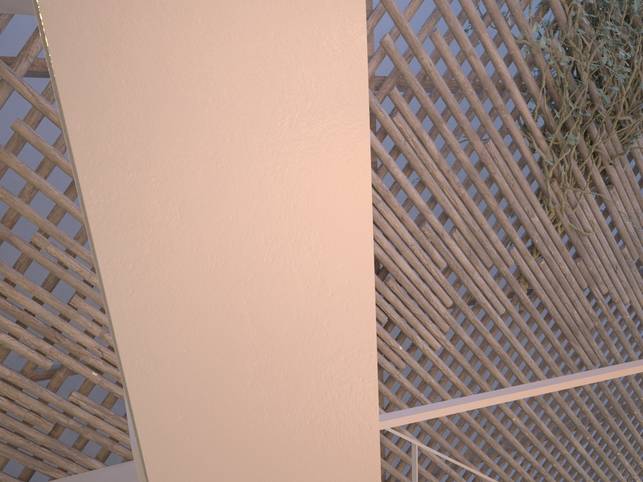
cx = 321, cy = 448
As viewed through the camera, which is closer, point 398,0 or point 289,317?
point 289,317

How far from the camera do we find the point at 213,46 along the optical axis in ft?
0.78

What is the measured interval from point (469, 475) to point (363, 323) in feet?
7.64

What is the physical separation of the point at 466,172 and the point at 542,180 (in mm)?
388

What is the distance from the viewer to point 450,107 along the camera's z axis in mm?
1797

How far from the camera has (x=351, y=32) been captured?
26cm

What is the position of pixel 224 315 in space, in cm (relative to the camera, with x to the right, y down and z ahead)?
(-5, -7, 28)

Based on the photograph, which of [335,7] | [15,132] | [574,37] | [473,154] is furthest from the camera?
[473,154]

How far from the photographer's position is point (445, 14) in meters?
1.68

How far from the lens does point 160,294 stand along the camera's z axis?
0.26m

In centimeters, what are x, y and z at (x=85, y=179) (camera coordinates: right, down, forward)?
(-11, -12, 24)

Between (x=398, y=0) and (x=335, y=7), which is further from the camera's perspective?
(x=398, y=0)

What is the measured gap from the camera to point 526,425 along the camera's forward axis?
261 cm

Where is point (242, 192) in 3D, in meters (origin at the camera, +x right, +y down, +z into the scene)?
(-0.04, -0.13, 0.26)

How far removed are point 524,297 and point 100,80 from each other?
229cm

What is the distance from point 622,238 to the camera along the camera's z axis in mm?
2429

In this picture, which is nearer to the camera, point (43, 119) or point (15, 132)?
point (15, 132)

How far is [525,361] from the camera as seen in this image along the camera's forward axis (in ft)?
7.81

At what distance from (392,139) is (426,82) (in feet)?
0.98

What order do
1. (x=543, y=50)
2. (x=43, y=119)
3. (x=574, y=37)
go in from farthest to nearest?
1. (x=43, y=119)
2. (x=543, y=50)
3. (x=574, y=37)

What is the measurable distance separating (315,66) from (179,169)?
8cm

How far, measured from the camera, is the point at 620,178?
2286mm

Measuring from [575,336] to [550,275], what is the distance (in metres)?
0.38
